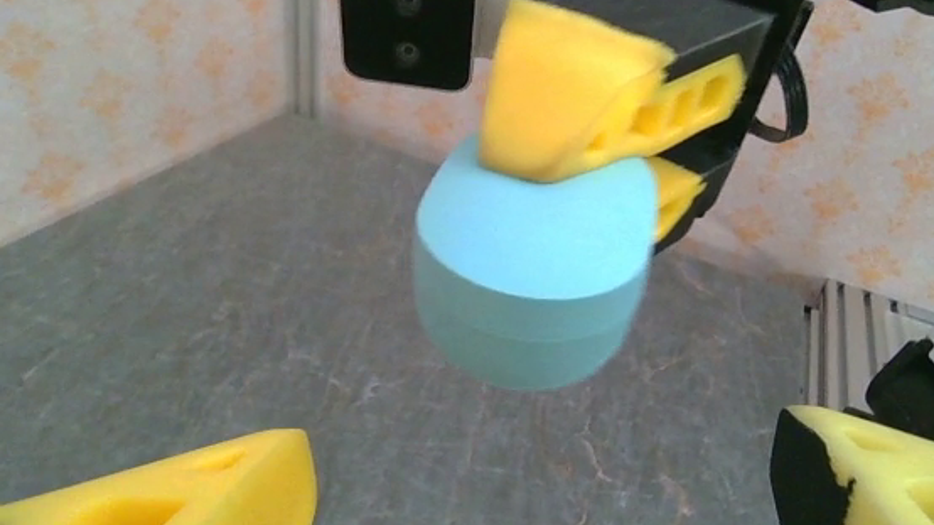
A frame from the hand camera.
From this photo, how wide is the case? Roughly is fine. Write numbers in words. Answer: four centimetres
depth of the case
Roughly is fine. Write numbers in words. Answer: ten centimetres
